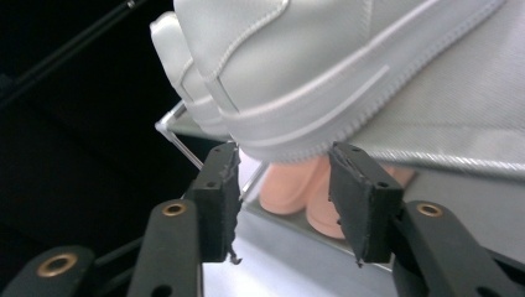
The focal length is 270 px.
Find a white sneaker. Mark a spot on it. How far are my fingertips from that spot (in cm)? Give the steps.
Where the fingertips would meet: at (283, 163), depth ≈ 11.2 cm
White sneaker: at (181, 71), depth ≈ 19.4 cm
Forward = object depth − fingertip depth = 19.4 − 11.2 = 8.2 cm
Right of the fingertips ≈ -6.7 cm
Down from the fingertips ≈ -6.2 cm
Total distance = √(forward² + right² + down²) = √(8.2² + (-6.7)² + (-6.2)²) = 12.3 cm
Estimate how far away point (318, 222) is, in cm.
31.9
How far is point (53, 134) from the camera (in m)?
1.04
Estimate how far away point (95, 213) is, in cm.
118.8
